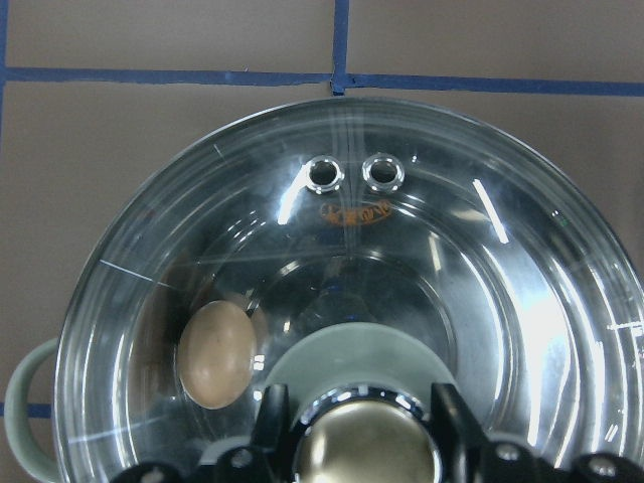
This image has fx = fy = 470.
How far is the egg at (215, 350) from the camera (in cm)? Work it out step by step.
True span: about 4.0 cm
Edges: (180, 339), (254, 362)
Apparent span = sqrt((254 - 180)^2 + (362 - 339)^2) = 77 px
Depth = focal length * true span / apparent span = 470 * 4.0 / 77 = 24.4 cm
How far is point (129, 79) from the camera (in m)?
0.33
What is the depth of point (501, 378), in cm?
26.7
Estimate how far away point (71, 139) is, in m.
0.33
